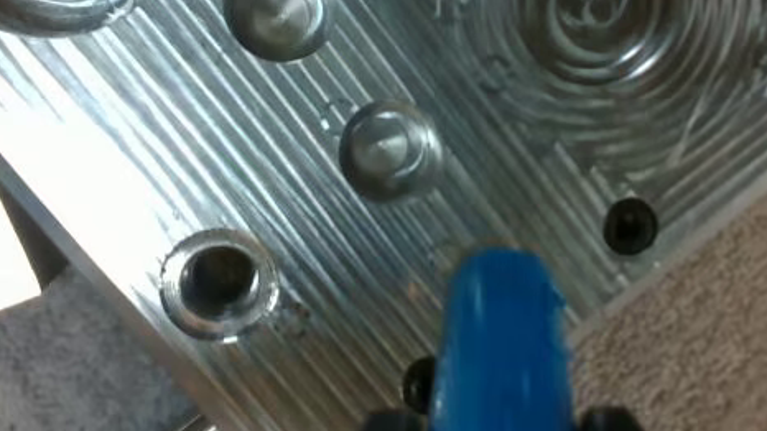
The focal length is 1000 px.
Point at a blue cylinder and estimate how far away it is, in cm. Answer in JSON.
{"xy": [502, 412], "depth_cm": 10.0}
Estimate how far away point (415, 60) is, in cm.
17.2
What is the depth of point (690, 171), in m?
0.18
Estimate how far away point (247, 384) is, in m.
0.17
